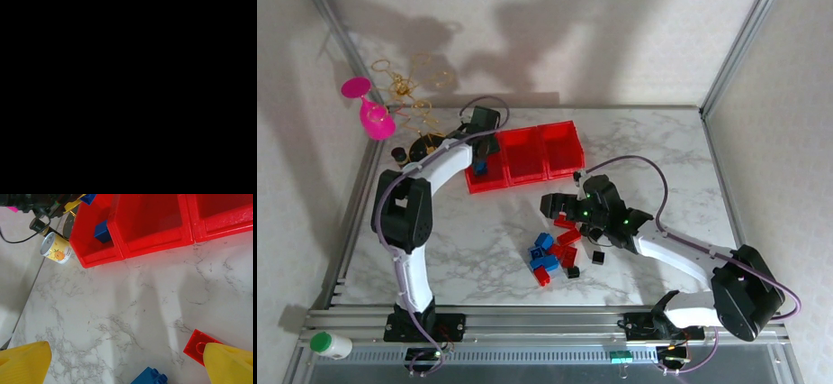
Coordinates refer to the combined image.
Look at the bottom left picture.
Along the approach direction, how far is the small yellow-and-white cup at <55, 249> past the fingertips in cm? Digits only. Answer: 37
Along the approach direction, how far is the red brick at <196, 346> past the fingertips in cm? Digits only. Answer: 7
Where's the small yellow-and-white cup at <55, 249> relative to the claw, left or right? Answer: left
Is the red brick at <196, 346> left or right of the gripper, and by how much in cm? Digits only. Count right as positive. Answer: +8
